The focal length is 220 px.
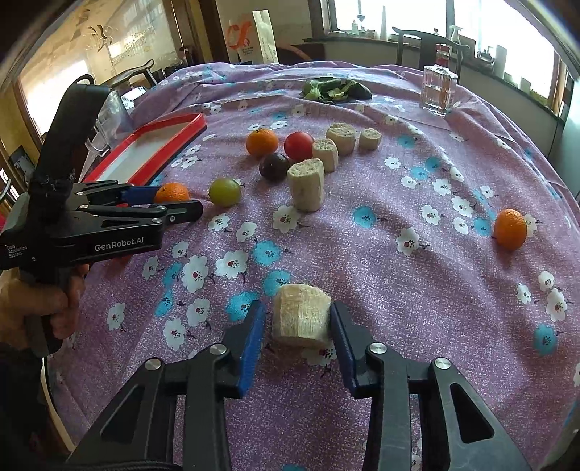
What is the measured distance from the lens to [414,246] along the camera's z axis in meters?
0.145

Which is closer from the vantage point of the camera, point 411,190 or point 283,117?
point 411,190

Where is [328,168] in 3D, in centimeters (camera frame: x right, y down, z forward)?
(3.2, -7.7, 20.1)

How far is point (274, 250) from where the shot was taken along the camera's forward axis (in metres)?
0.159

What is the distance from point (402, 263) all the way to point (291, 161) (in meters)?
0.148

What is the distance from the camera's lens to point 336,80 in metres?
0.322

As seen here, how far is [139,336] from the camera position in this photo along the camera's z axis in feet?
0.431

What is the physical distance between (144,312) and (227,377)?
0.123 meters

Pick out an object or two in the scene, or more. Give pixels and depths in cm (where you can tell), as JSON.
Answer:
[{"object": "clear jug", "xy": [116, 112]}, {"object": "small orange", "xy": [510, 229]}, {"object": "pale banana chunk", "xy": [301, 315], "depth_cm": 10.8}]

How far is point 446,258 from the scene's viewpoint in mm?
135

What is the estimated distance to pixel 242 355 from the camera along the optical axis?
2.96 inches

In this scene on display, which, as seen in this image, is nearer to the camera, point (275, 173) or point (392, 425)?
point (392, 425)

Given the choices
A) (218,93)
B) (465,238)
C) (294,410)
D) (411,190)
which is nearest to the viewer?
(294,410)

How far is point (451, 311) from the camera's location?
11.8cm

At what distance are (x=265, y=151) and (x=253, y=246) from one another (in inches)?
4.66

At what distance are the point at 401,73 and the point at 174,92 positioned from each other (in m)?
0.642

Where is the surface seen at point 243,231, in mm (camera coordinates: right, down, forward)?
(-40, -14, 172)

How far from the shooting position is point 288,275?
0.481ft
